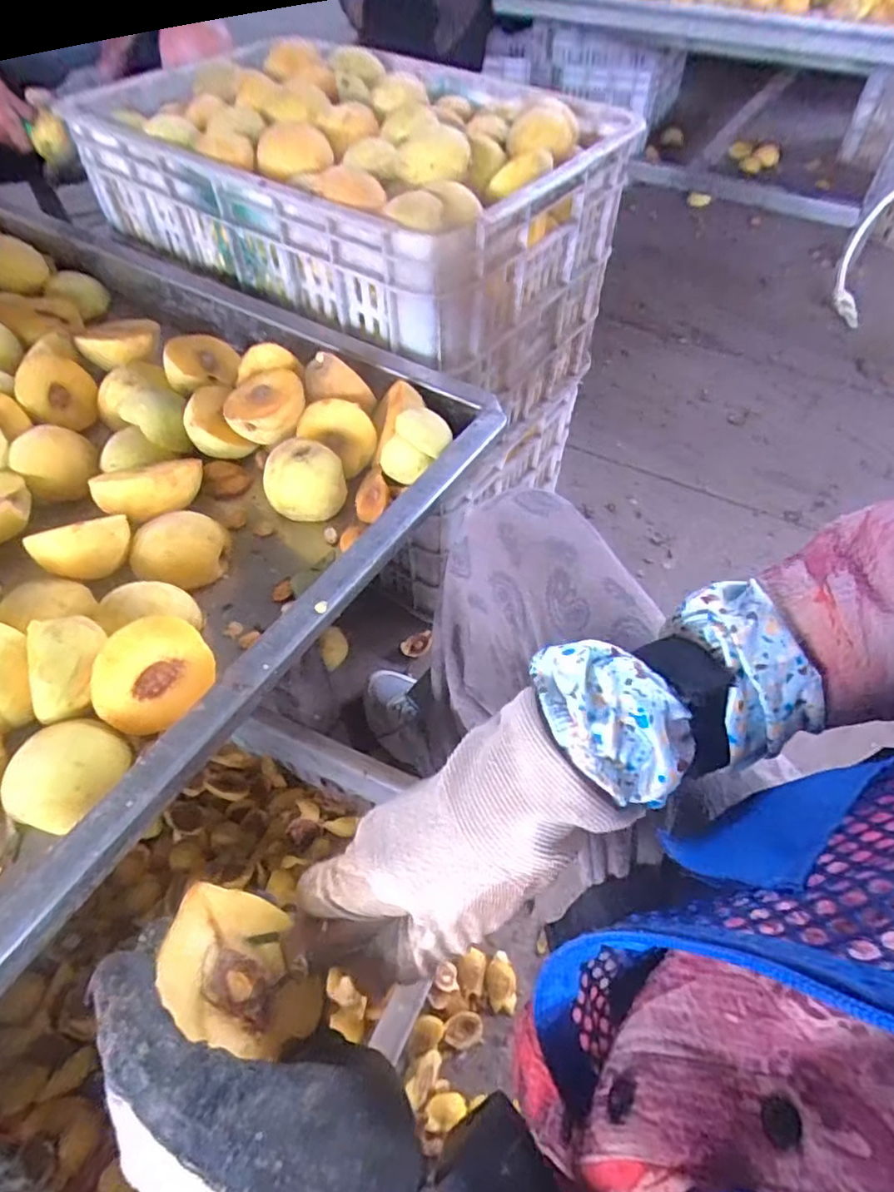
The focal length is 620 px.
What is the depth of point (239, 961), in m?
0.257
